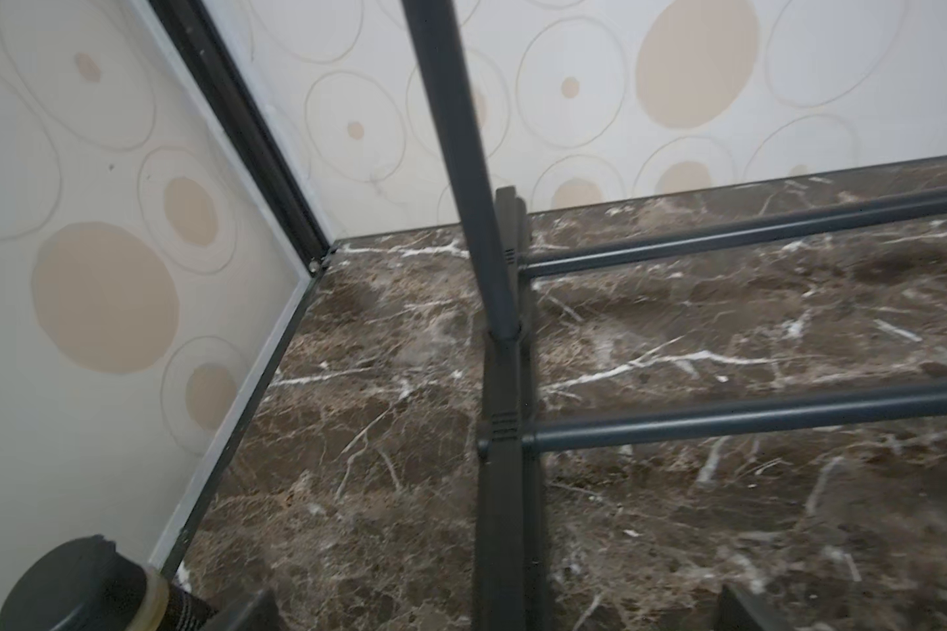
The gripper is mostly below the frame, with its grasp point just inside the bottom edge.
What left-right and up-down translation of the end effector aligns it with the dark-lidded jar at x=74, y=610, leaving depth alone? Round it. Say it as you would aloud.
Left sixteen centimetres, down seven centimetres
How much further along its pointing direction must the tool tip go to reach the level of the dark-lidded jar at x=74, y=610? Round it. Say it as you would aloud.
Five centimetres
